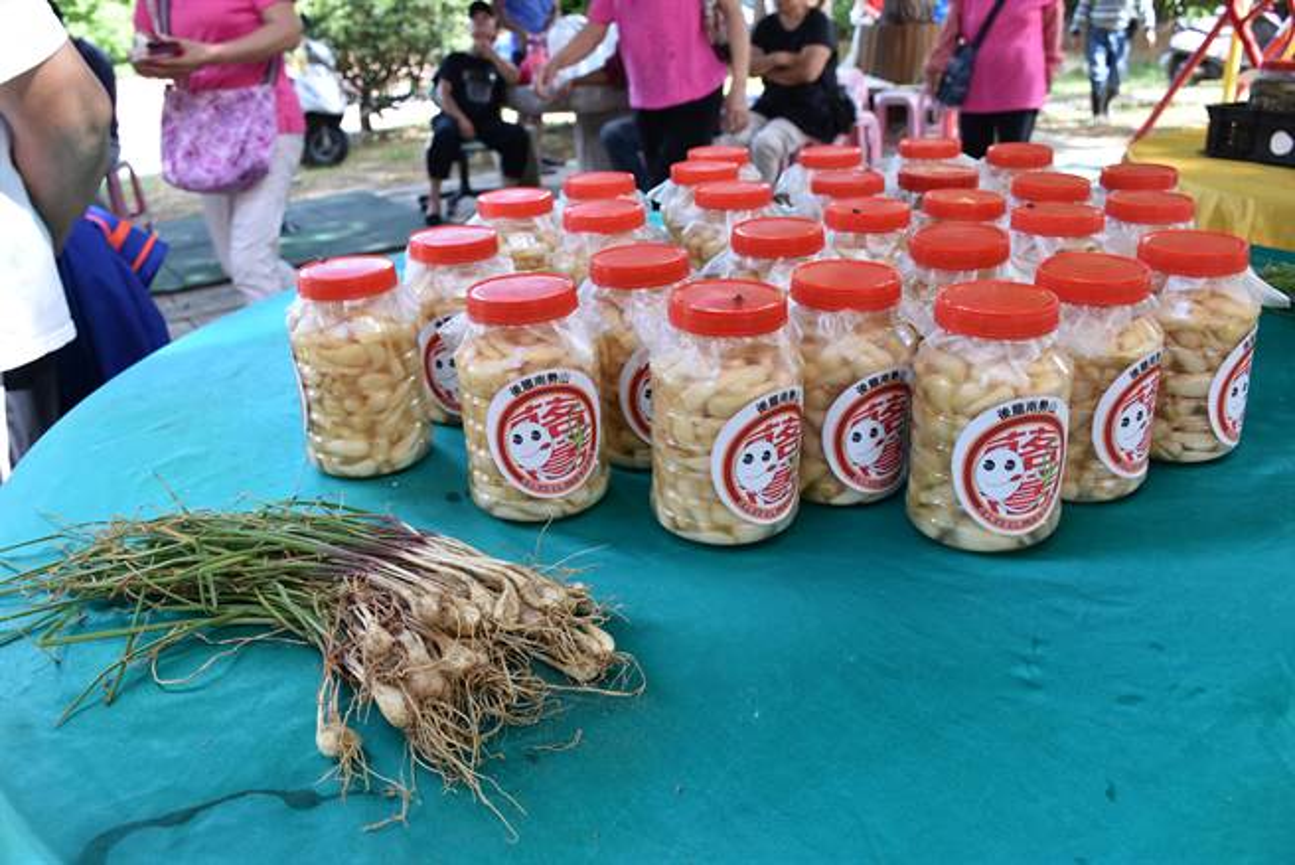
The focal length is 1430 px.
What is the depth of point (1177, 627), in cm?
90.3
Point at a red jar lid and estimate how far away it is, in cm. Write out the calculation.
Pixel: (997, 311)
Endpoints: (936, 307), (1059, 313)
Apparent span = sqrt((1059 - 936)**2 + (313 - 307)**2) = 123 px
Real span ~ 8.0 cm
Distance = focal length * real span / apparent span = 1430 * 8.0 / 123 = 93.0 cm
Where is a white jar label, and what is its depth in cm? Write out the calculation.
Pixel: (761, 457)
Endpoints: (747, 520), (774, 392)
Apparent span = sqrt((774 - 747)**2 + (520 - 392)**2) = 131 px
Real span ~ 8.8 cm
Distance = focal length * real span / apparent span = 1430 * 8.8 / 131 = 96.1 cm
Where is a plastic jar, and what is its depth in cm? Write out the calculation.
Pixel: (990, 419)
Endpoints: (980, 551), (997, 281)
Apparent span = sqrt((997 - 980)**2 + (551 - 281)**2) = 271 px
Real span ~ 17.9 cm
Distance = focal length * real span / apparent span = 1430 * 17.9 / 271 = 94.5 cm
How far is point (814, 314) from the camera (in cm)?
100.7
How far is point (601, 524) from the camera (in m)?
1.032
